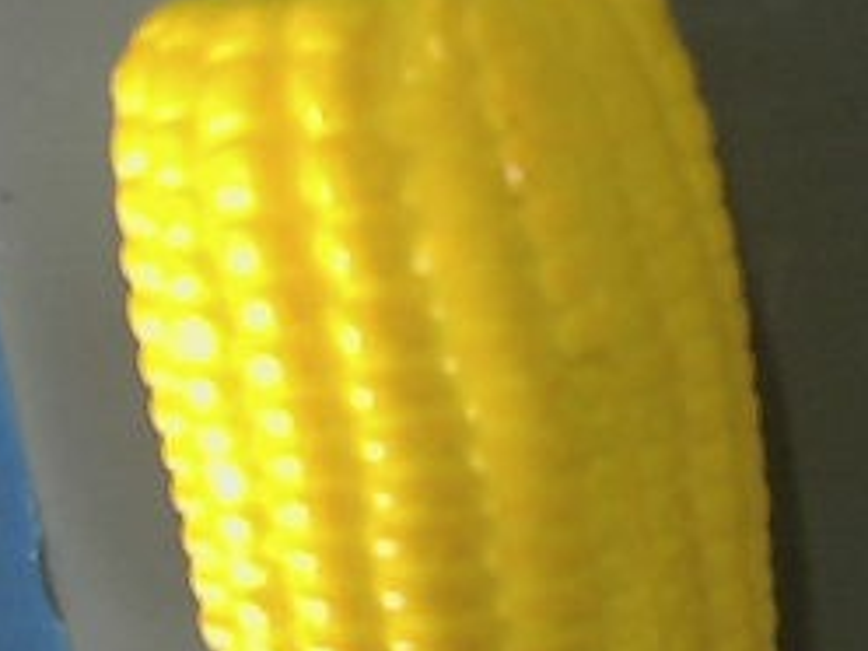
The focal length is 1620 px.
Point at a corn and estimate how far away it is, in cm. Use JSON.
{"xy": [428, 243], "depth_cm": 11.8}
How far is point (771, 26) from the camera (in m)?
0.159
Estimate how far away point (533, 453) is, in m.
0.121
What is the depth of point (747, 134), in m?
0.161
